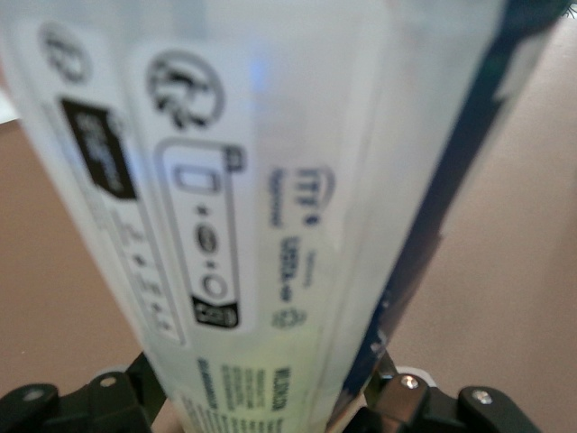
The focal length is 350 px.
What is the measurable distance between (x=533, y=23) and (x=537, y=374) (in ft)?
0.627

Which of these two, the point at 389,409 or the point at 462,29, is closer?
the point at 462,29

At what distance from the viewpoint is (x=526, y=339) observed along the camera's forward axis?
221 millimetres

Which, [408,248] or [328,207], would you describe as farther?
[408,248]

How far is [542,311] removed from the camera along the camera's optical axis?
0.236 m

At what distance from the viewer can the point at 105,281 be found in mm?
236

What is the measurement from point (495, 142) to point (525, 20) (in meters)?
0.347

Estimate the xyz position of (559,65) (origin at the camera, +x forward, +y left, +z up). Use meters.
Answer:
(0.597, -0.461, 0.267)

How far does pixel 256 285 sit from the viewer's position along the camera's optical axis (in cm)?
6.0

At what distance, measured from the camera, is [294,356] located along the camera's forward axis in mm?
72

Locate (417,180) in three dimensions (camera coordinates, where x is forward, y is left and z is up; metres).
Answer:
(0.071, -0.026, 0.008)

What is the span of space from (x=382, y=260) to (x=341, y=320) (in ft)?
0.051

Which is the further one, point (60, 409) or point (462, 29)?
point (60, 409)

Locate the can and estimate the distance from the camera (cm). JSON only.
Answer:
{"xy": [271, 180], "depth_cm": 5.7}

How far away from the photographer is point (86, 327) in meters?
0.211

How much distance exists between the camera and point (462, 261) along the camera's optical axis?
0.265 meters

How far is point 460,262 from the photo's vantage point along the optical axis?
26.4 cm

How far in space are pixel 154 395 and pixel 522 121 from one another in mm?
502
